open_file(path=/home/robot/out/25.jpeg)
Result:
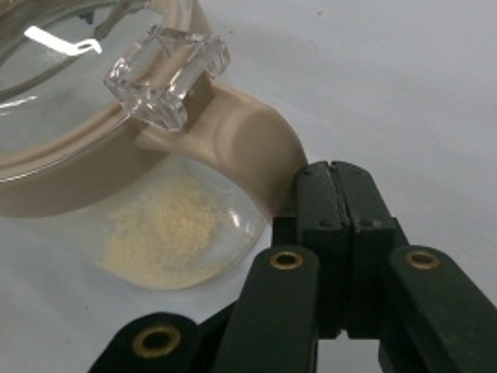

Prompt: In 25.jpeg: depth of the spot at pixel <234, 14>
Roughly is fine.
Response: Roughly 239mm from the viewpoint.

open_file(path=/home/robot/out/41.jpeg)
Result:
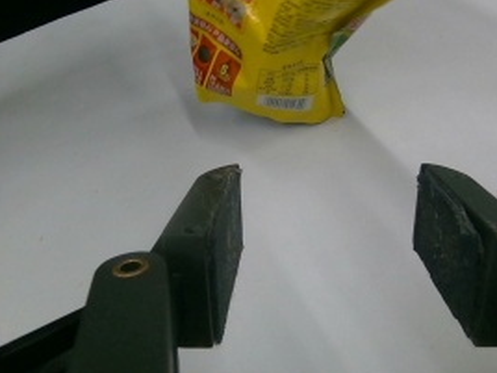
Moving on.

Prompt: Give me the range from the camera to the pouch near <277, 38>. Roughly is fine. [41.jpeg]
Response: About 207mm.

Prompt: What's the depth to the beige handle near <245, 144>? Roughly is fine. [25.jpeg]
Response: Somewhere near 82mm.

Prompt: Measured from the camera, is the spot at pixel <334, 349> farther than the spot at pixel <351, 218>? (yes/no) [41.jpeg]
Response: no

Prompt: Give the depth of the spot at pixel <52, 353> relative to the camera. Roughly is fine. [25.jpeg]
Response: Roughly 167mm.

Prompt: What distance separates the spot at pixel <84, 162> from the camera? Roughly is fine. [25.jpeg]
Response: It's about 87mm away.

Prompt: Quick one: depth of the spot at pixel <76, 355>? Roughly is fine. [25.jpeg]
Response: The depth is 164mm.

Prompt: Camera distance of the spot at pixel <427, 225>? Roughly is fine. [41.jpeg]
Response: About 97mm.

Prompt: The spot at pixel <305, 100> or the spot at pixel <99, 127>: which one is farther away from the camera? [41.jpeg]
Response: The spot at pixel <99, 127>, I'd say.

